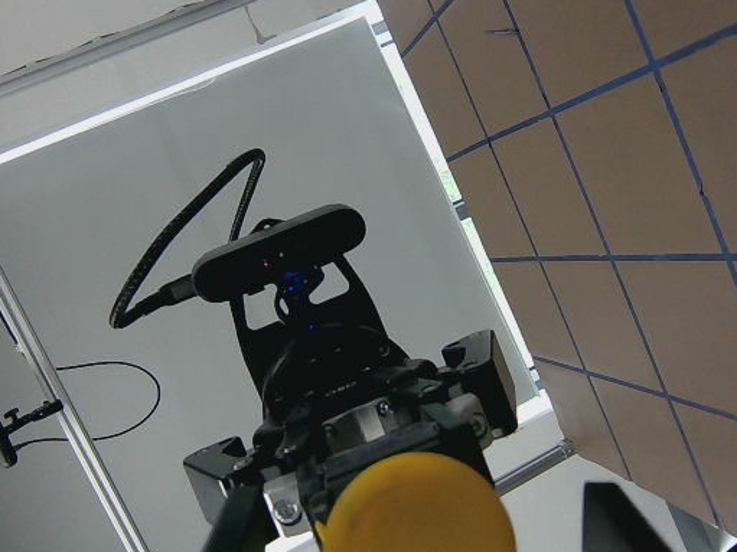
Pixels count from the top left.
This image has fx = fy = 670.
Tell me how far into the scene the yellow cap at [418, 533] sits, measured from the camera. No need to be exact. Answer: about 5 inches
Quick one: depth of point [329, 280]? No need to be exact. Answer: about 14 inches
What's the depth to point [10, 502]? No need to be exact. Answer: about 88 inches
Depth check: which is nearer the camera, point [328, 450] or point [655, 71]? Answer: point [328, 450]
How far is point [656, 88] from where the picture was taken? No need to be exact. Answer: about 30 inches
Estimate the true distance between point [328, 450] and point [322, 263]. No need to be exact. Answer: about 4 inches
quick check: point [322, 263] or point [498, 277] closer to cam? Answer: point [322, 263]
